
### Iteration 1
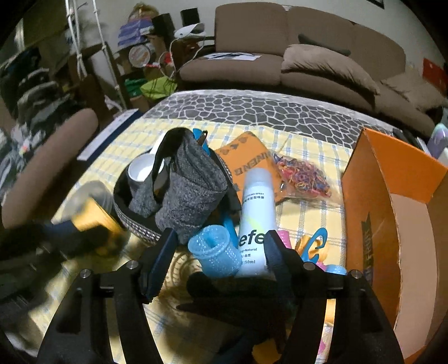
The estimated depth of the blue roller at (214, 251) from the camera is 10.5 cm.
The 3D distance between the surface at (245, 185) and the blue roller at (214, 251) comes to 9.4 cm.
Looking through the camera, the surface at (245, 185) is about 18.3 cm away.

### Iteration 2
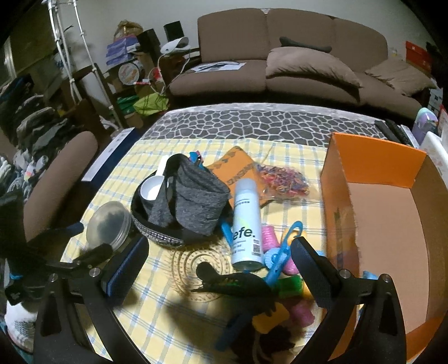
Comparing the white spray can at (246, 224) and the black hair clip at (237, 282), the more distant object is the white spray can.
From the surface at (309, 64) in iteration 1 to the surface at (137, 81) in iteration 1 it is 133.8 cm.
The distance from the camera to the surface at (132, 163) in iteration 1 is 19.2 cm.

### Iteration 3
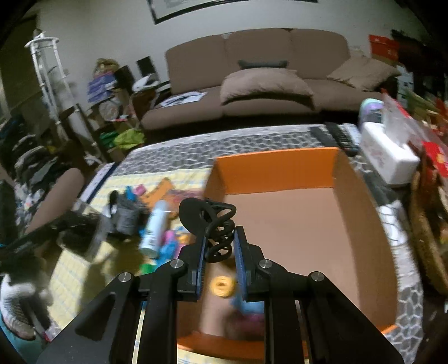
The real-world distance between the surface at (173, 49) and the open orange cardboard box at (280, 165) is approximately 166.9 cm.

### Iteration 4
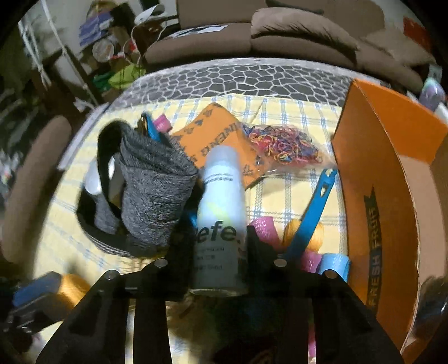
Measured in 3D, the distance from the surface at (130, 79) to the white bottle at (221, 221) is 124.7 cm.

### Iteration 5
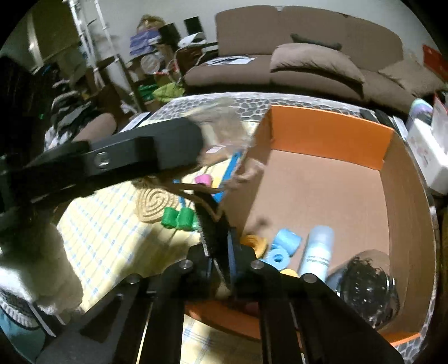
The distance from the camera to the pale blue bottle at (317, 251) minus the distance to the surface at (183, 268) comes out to 7.8 cm.
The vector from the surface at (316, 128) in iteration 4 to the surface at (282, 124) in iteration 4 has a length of 4.8 cm.
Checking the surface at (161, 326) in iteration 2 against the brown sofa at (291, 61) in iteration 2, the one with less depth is the surface at (161, 326) in iteration 2.
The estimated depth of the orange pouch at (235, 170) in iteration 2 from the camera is 28.7 cm.
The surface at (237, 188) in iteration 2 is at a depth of 23.2 cm.
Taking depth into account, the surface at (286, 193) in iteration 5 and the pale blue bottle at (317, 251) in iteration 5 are 11.0 cm apart.
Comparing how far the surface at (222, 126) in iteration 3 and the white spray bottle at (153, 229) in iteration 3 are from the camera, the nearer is the white spray bottle at (153, 229) in iteration 3.
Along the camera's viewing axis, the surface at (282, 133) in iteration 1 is 28.8 cm out.
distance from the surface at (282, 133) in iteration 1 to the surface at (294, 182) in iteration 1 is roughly 14.3 cm
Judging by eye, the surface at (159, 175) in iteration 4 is 9.0 cm from the camera.
